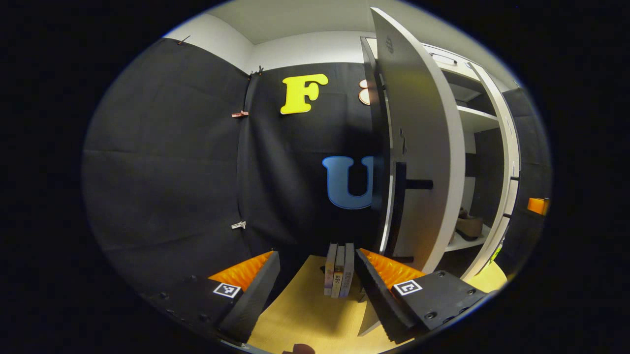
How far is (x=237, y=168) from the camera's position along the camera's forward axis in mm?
813

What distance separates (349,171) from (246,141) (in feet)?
1.997

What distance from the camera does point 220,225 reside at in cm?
66.1

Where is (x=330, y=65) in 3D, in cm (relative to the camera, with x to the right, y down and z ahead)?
(9.9, -82.3, 75.5)

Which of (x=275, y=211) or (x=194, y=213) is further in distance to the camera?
(x=275, y=211)

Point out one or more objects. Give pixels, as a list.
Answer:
- cabinet shelf (462,242)
- yellow wooden floor (305,314)

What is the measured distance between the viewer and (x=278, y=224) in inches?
35.49

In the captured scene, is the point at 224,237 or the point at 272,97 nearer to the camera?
the point at 224,237

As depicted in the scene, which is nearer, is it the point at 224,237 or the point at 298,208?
the point at 224,237

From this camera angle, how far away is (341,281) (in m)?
0.458

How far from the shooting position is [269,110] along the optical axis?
83.3cm

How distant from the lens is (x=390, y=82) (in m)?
0.259

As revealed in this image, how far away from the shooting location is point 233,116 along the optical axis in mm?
742

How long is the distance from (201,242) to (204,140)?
53.4 cm

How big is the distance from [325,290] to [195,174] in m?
0.785

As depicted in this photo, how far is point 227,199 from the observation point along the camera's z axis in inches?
28.86

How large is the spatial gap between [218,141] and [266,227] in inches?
24.61

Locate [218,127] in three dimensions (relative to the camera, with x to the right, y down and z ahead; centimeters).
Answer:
(-49.0, -29.9, 65.9)
